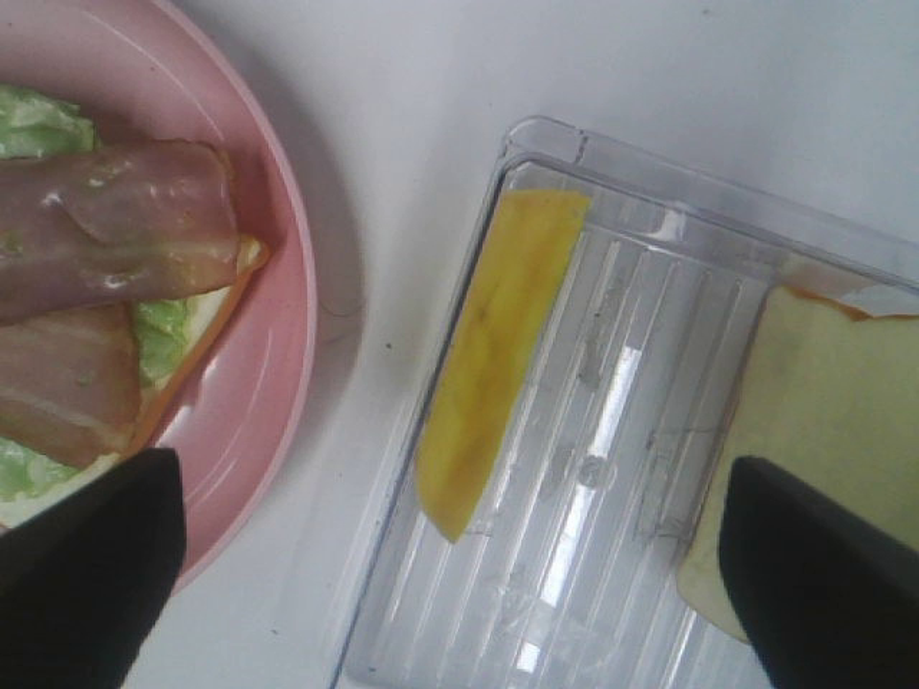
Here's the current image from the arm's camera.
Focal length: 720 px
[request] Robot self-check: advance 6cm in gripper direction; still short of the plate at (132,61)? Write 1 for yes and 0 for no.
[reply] 1
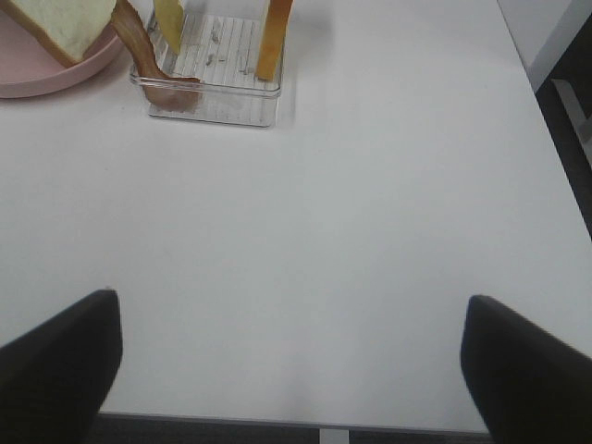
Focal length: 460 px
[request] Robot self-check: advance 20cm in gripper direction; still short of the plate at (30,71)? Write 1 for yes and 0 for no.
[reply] 1
